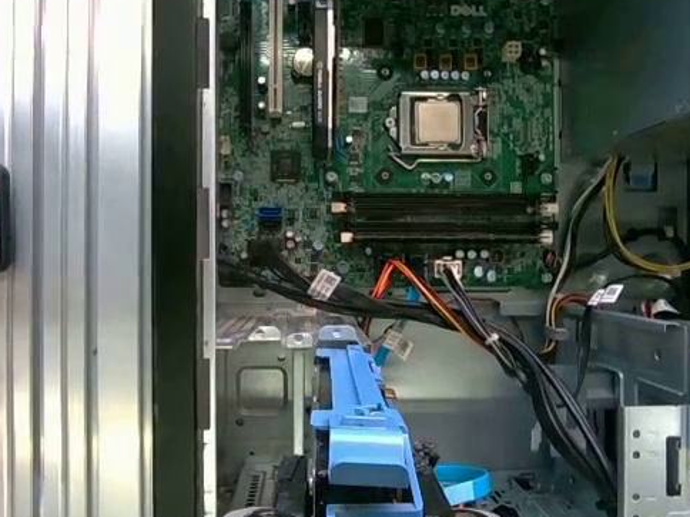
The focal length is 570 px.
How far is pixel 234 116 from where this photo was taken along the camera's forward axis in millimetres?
398

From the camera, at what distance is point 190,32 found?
0.243m

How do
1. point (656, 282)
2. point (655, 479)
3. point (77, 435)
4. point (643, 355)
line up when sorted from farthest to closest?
point (77, 435)
point (656, 282)
point (643, 355)
point (655, 479)

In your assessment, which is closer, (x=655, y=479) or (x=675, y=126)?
(x=655, y=479)

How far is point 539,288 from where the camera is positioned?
423 mm

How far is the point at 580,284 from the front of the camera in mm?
429

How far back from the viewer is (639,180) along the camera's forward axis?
0.431m

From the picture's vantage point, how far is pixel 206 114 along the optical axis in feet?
0.819

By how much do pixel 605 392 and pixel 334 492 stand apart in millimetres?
355

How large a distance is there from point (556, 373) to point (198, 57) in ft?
0.945

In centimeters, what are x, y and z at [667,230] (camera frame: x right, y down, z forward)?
(24.2, -2.1, 42.9)

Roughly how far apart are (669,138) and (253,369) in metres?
0.313

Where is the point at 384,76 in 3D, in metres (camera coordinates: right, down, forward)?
(0.028, -0.131, 0.407)

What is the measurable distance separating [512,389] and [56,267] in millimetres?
354

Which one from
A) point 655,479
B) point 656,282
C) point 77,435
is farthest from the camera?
point 77,435

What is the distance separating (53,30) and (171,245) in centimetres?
27.2

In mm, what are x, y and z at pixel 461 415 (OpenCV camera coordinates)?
(88, 119, 430)

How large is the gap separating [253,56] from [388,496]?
13.40 inches

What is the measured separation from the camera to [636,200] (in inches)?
17.02

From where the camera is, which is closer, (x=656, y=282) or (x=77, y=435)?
(x=656, y=282)

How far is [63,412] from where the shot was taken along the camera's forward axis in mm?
407

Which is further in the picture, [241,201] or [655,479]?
[241,201]

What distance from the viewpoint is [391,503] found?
0.124 meters
